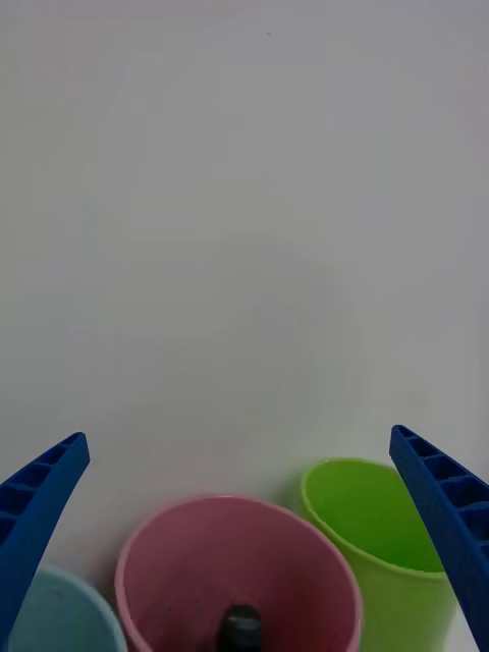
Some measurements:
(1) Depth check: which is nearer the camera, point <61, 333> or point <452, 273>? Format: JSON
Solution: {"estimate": "point <61, 333>"}
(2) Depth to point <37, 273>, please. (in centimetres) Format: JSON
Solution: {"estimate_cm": 24}
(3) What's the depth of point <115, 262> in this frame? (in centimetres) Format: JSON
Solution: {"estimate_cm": 27}
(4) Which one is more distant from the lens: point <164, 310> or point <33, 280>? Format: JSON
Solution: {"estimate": "point <164, 310>"}
